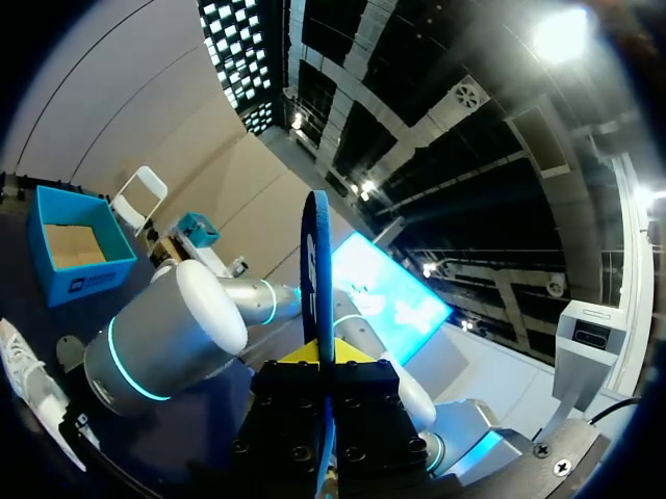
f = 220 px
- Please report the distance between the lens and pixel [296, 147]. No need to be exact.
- 7.49 m
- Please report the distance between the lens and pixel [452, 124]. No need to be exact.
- 3.15 m
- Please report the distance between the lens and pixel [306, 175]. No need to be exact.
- 7.59 m
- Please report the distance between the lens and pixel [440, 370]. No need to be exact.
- 1.97 m
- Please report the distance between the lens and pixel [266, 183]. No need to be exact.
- 2.26 m
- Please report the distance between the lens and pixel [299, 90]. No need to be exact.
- 5.37 m
